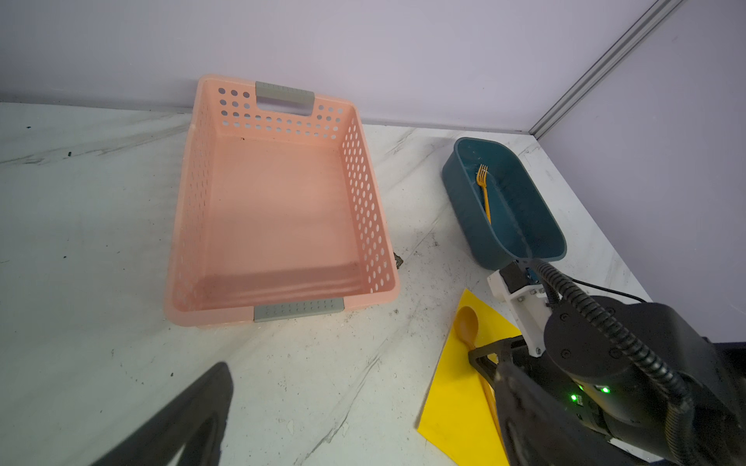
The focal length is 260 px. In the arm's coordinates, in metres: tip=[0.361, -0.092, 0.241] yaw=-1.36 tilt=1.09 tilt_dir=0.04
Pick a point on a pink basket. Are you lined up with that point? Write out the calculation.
Pink basket: pixel (281, 243)
Where the gripper would land if it went straight down: (296, 408)
Error right in the image ≈ -0.044 m
Error up in the image ≈ 0.170 m
Image right, in the arm's axes = (cos(yaw), sin(yaw)) = (cos(-1.36), sin(-1.36)) = (0.209, -0.978)
Image up, in the arm's axes = (-sin(yaw), cos(yaw)) = (0.978, 0.209)
Move = error right · image right + error up · image up = -0.044 · (0.209, -0.978) + 0.170 · (0.978, 0.209) = (0.157, 0.079) m
New position = tip + move = (0.361, -0.092) + (0.157, 0.079) = (0.518, -0.013) m
Distance to move = √(0.157² + 0.079²) = 0.176 m
Lined up (within 0.02 m)? 0.176 ≥ 0.02, so no
